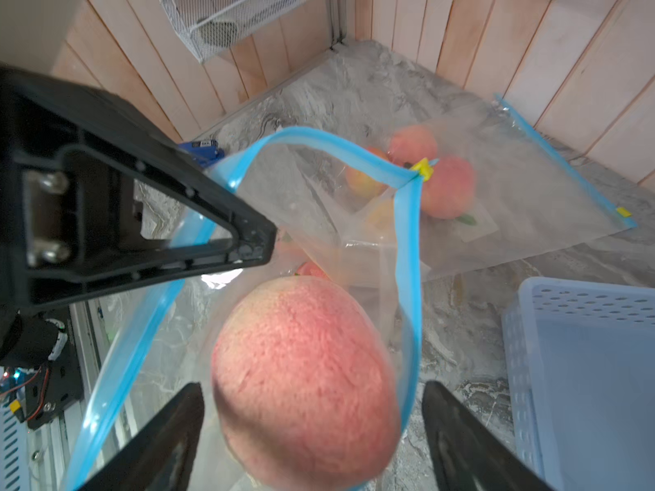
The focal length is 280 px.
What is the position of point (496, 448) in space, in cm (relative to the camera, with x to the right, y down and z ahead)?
(4.1, 4.6, 6.9)

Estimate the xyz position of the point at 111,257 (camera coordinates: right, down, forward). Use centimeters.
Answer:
(-7.5, 0.4, 9.1)

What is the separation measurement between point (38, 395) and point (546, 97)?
83.0cm

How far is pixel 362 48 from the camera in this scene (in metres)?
0.619

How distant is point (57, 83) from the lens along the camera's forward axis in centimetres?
7.1

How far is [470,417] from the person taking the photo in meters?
0.078

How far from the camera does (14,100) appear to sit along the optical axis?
0.209 feet

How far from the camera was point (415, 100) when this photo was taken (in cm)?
52.2

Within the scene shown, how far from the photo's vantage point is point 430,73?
548 mm

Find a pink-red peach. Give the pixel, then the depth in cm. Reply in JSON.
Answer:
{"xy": [302, 382], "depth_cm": 8.2}

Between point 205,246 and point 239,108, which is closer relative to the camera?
point 205,246

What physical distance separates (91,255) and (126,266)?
0.045ft

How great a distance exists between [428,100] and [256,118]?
0.340 m

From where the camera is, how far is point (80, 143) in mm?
72

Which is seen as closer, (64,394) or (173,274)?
(173,274)

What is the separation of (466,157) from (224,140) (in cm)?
45.1

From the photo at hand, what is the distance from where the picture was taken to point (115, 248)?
0.313 ft

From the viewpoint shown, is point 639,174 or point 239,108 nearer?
point 639,174

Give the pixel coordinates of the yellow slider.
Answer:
(423, 169)
